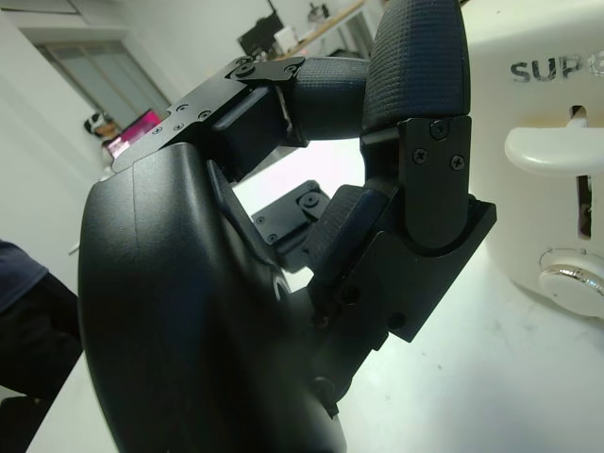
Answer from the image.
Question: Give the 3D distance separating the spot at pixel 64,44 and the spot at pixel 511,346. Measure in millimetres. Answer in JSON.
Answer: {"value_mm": 3691}

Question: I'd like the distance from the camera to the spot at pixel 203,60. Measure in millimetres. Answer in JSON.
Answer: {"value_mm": 3250}

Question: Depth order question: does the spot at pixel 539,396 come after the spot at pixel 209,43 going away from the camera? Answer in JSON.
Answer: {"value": false}

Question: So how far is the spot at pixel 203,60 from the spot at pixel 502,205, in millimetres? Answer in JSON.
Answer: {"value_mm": 3796}

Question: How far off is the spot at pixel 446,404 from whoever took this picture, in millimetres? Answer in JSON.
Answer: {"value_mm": 144}

